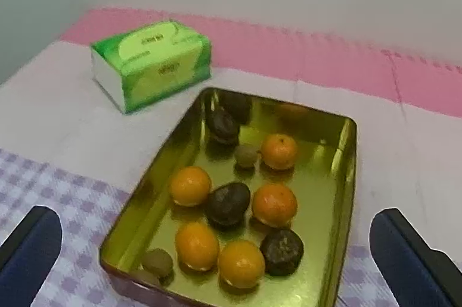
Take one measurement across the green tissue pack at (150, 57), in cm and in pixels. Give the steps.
Real size ≈ 9.9 cm
Opposite edges: (138, 28), (167, 96)
Size in the image = √((167 − 138)² + (96 − 28)²) = 74 px
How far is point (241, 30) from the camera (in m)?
0.629
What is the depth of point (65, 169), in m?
0.368
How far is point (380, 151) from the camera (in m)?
0.400
